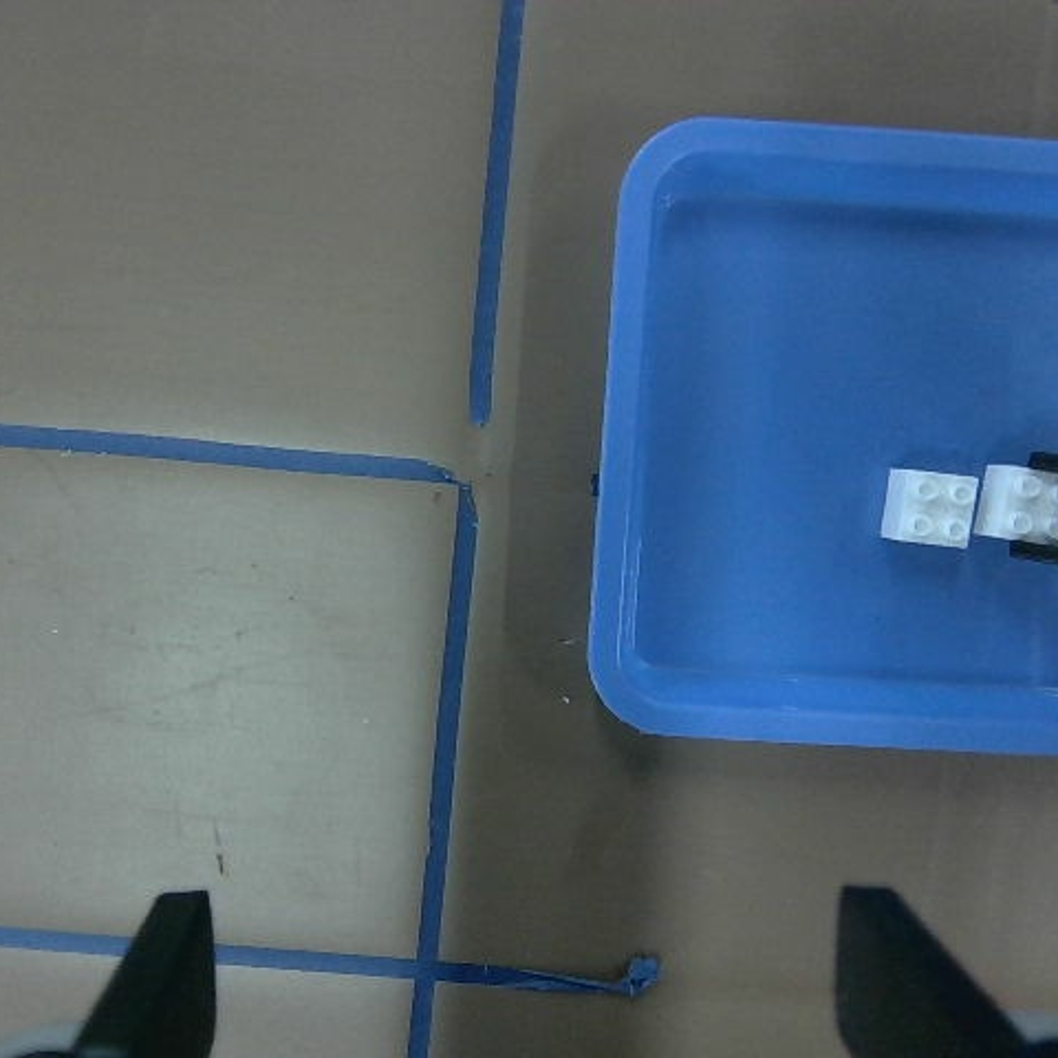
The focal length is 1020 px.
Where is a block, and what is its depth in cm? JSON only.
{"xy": [926, 505], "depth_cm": 45.5}
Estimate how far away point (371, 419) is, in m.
0.473
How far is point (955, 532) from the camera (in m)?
0.455
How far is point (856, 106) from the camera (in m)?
0.461
